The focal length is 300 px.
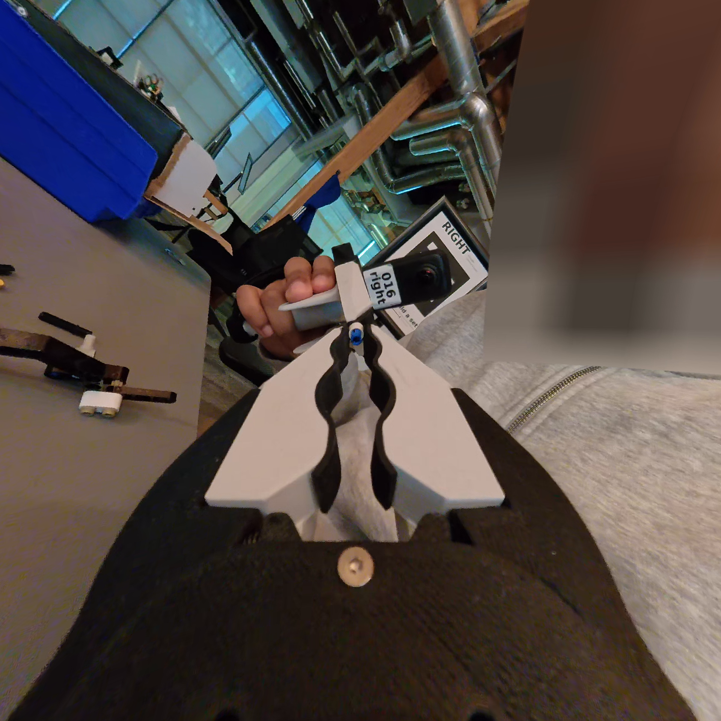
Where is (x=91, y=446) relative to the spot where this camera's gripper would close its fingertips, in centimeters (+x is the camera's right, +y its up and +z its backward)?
(-12.3, -5.4, 1.5)

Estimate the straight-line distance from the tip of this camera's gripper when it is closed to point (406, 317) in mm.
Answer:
638

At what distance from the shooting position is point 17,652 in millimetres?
80

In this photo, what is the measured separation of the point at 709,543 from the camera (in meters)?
0.129

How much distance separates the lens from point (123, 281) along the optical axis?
0.280 m

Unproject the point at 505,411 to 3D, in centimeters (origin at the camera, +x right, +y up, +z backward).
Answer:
(11.0, -3.8, -22.9)

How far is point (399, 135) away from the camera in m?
2.881

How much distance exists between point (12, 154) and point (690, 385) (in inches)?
22.09

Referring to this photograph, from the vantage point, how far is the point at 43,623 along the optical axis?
87 mm

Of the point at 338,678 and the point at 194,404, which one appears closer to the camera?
the point at 338,678

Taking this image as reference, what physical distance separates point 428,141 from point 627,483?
10.720ft

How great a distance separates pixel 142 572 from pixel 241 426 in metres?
0.035

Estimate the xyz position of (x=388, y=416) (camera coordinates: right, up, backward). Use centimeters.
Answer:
(0.8, -1.7, -9.3)

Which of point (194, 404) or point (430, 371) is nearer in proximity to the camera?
point (430, 371)

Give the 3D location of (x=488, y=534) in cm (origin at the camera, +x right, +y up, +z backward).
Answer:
(2.5, -3.4, -5.8)

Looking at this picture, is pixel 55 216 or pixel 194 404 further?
pixel 55 216

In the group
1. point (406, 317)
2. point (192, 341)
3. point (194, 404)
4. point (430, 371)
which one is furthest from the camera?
point (406, 317)

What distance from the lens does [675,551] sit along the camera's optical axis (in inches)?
5.20

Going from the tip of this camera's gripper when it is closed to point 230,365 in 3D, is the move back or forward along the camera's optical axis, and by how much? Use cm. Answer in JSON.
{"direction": "forward", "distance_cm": 20.1}

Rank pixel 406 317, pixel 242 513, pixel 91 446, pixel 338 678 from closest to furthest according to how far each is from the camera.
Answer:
pixel 338 678 < pixel 242 513 < pixel 91 446 < pixel 406 317

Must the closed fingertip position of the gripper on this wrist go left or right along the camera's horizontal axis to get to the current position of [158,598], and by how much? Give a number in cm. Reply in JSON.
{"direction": "left", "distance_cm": 3.1}

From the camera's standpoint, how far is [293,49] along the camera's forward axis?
3754mm

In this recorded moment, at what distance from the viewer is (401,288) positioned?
29.1 centimetres

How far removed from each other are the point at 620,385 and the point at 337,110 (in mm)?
5265

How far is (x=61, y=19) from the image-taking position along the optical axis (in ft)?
13.236

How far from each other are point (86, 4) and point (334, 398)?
724.5 centimetres
